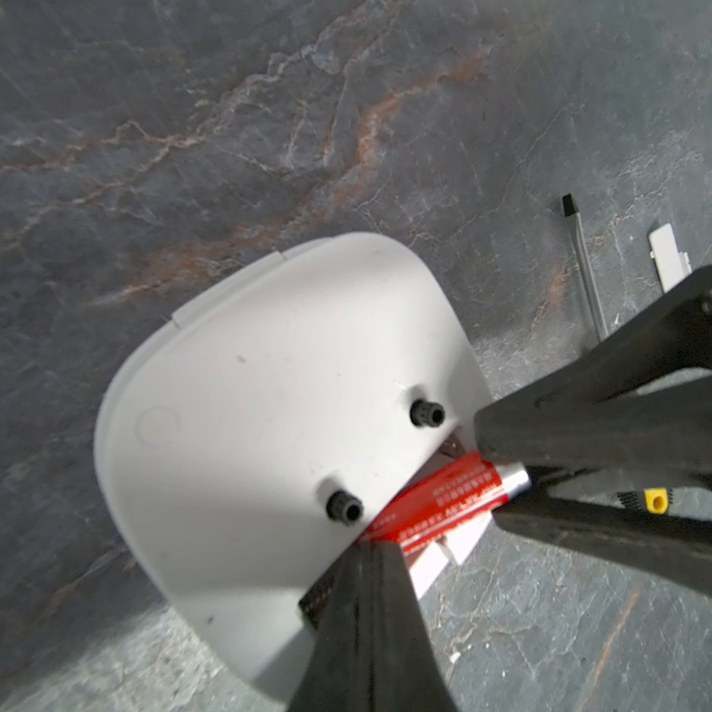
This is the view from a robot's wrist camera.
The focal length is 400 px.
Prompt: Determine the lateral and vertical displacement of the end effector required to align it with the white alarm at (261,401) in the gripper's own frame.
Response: Left by 2.5 cm and up by 3.4 cm

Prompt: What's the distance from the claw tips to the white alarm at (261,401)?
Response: Roughly 4.5 cm

